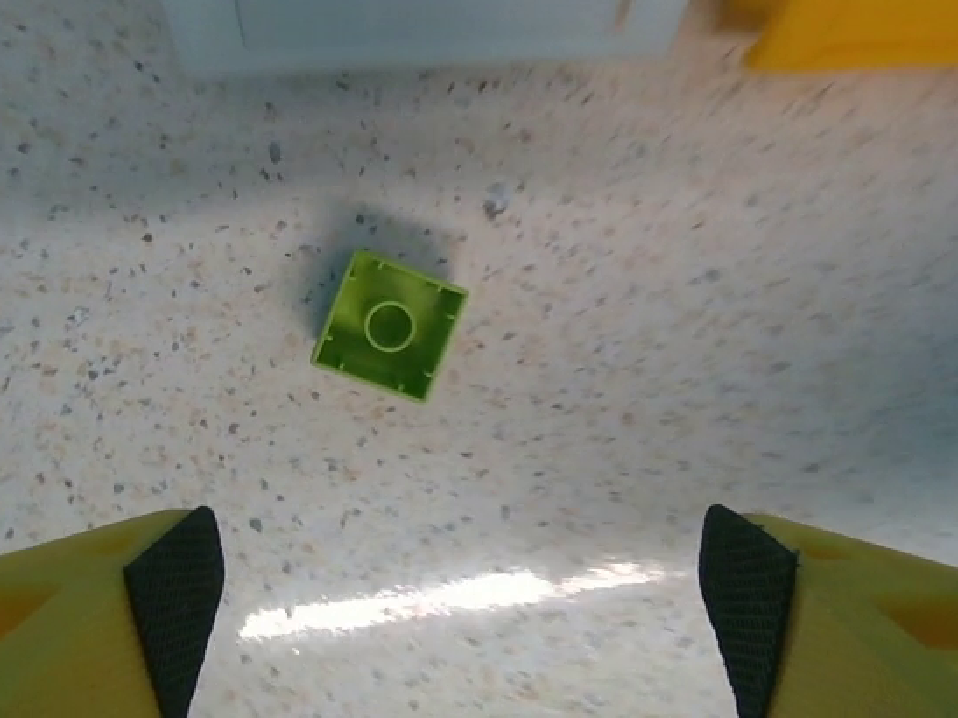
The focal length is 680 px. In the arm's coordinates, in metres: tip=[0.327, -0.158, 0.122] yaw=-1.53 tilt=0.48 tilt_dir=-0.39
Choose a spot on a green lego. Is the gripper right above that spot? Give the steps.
Green lego: pixel (391, 326)
Where the gripper would land: (386, 400)
Offset right in the image ≈ 0.000 m
Offset up in the image ≈ 0.024 m
Image right, in the arm's axes = (cos(yaw), sin(yaw)) = (cos(-1.53), sin(-1.53)) = (0.041, -0.999)
Image up, in the arm's axes = (-sin(yaw), cos(yaw)) = (0.999, 0.041)
Move = offset right * image right + offset up * image up = 0.000 * (0.041, -0.999) + 0.024 * (0.999, 0.041) = (0.024, 0.001) m
Goal = tip + move = (0.327, -0.158) + (0.024, 0.001) = (0.351, -0.157) m
Distance to move = sqrt(0.024^2 + 0.001^2) = 0.024 m
Lined up (within 0.02 m)? 0.024 >= 0.02, so no
